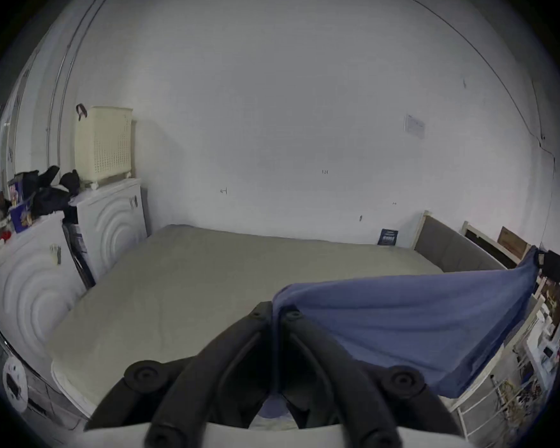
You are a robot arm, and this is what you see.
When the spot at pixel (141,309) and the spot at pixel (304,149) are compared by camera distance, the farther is the spot at pixel (304,149).
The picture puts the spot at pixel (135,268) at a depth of 66.7 centimeters.
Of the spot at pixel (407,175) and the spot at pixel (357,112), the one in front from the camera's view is the spot at pixel (357,112).
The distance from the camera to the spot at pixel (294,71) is 87.6 centimeters.
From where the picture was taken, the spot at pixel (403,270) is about 95.1 centimeters away.
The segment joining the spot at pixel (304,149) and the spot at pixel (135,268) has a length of 115.8 centimeters.
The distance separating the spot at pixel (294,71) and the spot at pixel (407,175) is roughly 107.7 centimeters.
